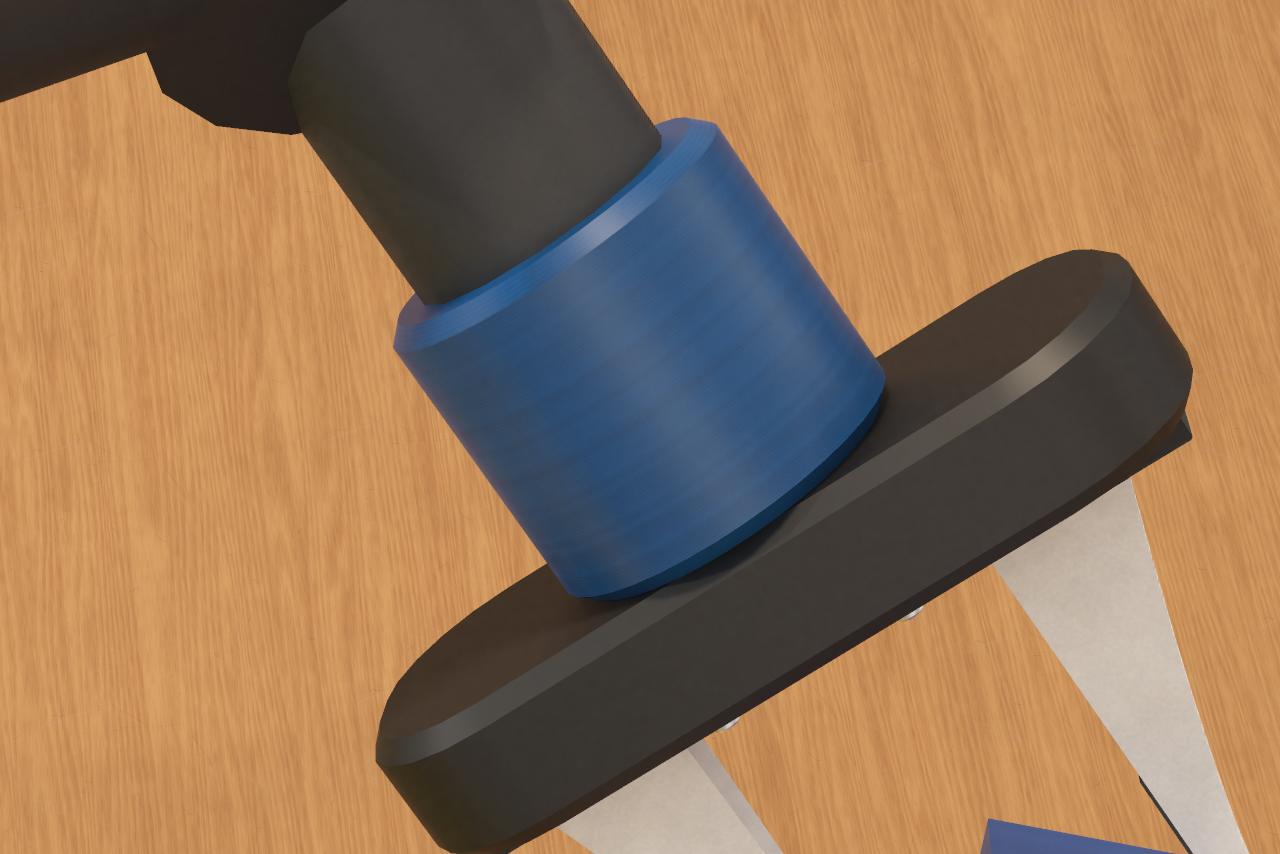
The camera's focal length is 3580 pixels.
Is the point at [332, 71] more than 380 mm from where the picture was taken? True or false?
True.

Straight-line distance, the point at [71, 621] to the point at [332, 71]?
1257 mm.

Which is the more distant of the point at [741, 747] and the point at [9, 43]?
The point at [741, 747].

